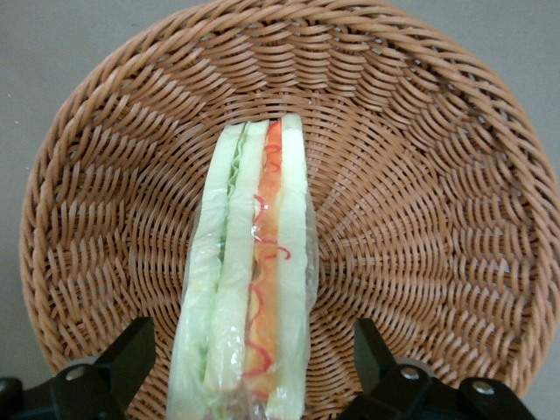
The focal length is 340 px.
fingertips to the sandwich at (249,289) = 4 centimetres
